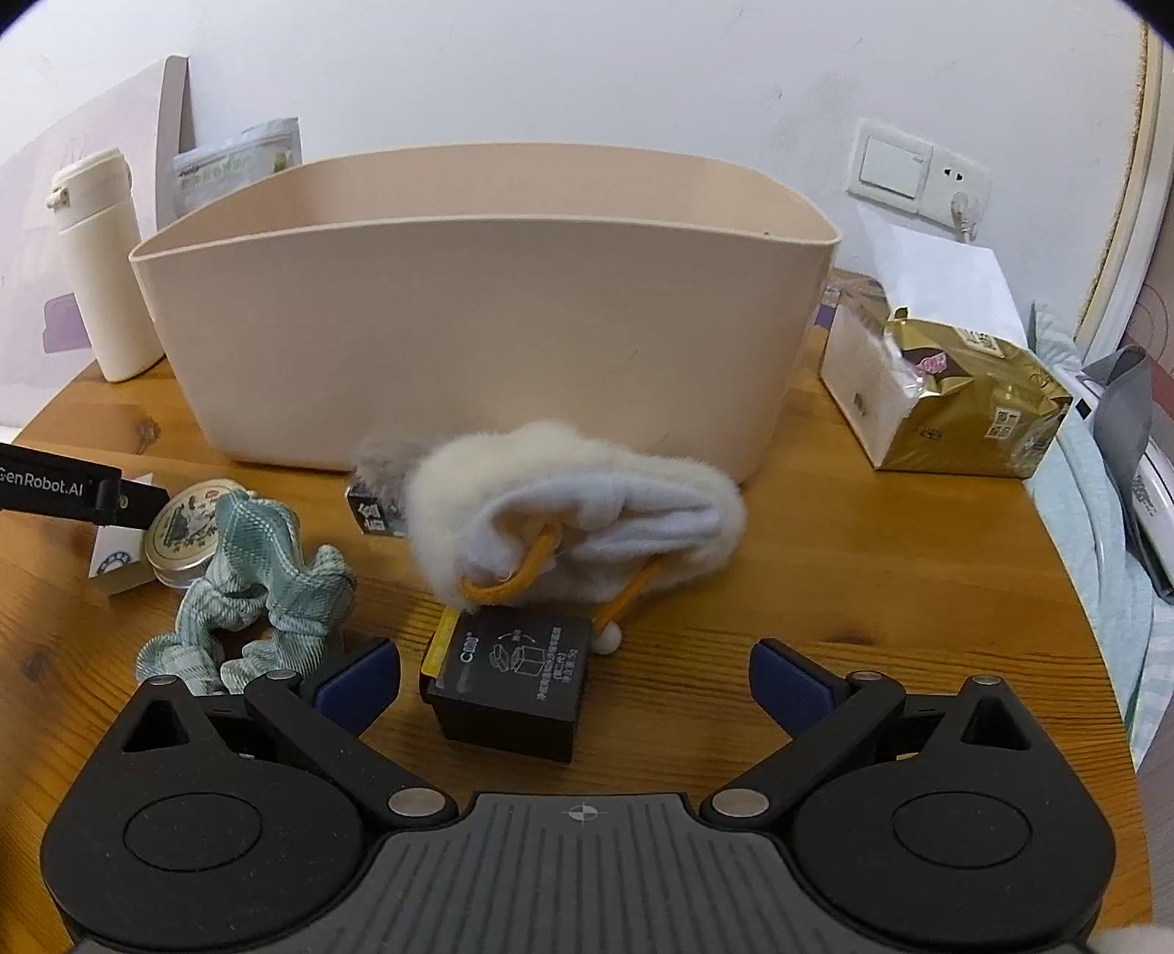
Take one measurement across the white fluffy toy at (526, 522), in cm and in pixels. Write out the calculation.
True span ≈ 11.1 cm
Opposite edges: (361, 477), (708, 573)
Span in pixels = √((708 − 361)² + (573 − 477)²) = 360 px
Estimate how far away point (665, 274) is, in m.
0.15
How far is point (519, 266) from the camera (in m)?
0.15
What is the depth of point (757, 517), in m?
0.23
